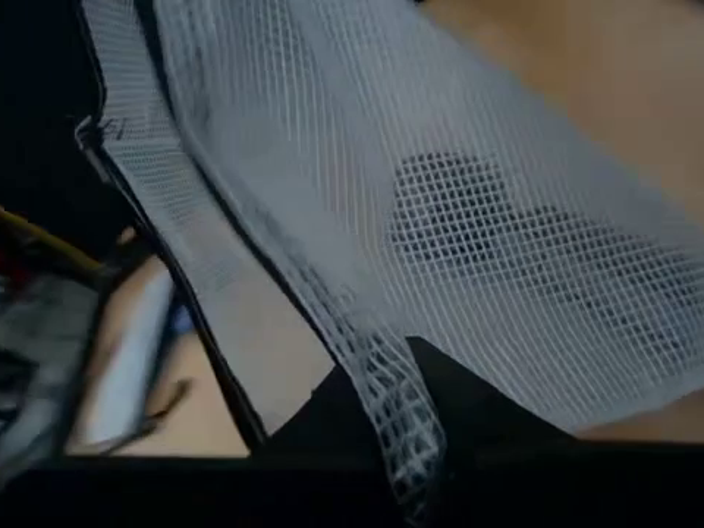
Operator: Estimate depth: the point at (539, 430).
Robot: 6.1 cm
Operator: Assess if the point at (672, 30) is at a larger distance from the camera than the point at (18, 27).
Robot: no
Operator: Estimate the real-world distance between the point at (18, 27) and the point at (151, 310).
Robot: 101.6 cm
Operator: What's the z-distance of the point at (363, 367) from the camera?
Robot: 8.2 cm
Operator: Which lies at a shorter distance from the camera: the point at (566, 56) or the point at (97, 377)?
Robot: the point at (566, 56)
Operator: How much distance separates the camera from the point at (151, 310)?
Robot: 55.5 cm
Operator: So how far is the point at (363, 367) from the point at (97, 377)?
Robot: 64.3 cm
